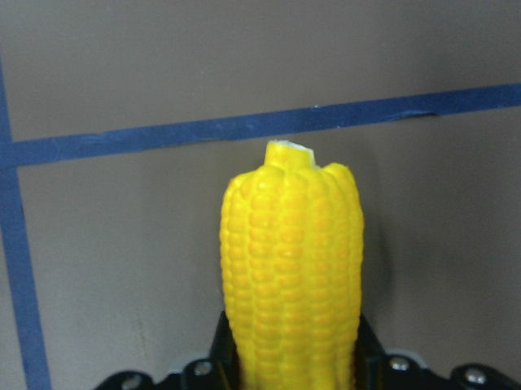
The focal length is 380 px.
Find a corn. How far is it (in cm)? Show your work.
Location: (291, 218)
Opposite edges: (221, 265), (361, 265)
Size in the image = 361 - 221 = 140 px
Real size ~ 4.7 cm
Depth = focal length * real size / size in the image = 380 * 4.7 / 140 = 12.8 cm
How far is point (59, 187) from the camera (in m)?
0.153
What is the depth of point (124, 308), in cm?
15.7
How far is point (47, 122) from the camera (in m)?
0.152
